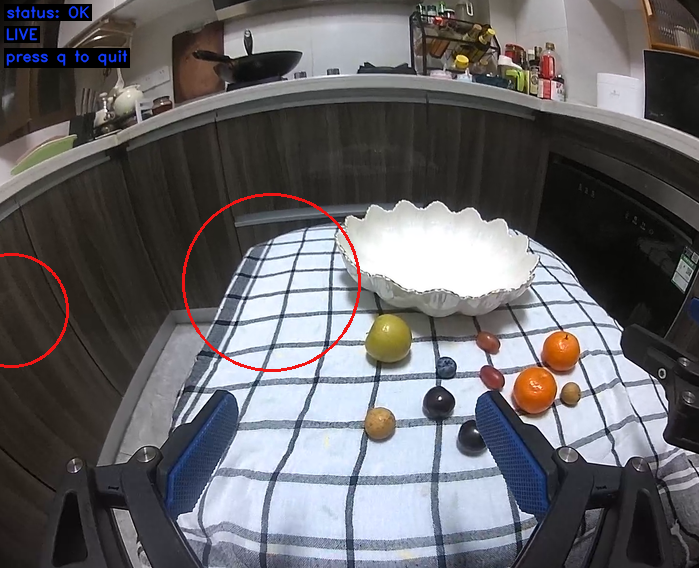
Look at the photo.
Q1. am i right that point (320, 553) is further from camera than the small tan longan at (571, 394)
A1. no

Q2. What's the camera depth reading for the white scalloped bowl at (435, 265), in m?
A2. roughly 0.449 meters

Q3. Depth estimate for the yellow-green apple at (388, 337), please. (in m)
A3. roughly 0.276 meters

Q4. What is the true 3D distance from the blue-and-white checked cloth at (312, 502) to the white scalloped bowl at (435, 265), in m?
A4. roughly 0.371 meters

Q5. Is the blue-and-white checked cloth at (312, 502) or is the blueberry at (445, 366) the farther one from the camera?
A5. the blueberry

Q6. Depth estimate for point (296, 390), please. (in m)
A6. roughly 0.270 meters

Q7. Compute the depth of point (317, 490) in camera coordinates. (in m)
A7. roughly 0.183 meters

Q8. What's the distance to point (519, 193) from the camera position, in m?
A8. roughly 0.826 meters

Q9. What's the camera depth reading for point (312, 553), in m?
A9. roughly 0.138 meters

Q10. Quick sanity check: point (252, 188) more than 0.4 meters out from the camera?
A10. yes

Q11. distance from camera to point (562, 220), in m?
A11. roughly 0.698 meters

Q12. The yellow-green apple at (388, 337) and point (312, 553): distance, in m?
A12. roughly 0.201 meters

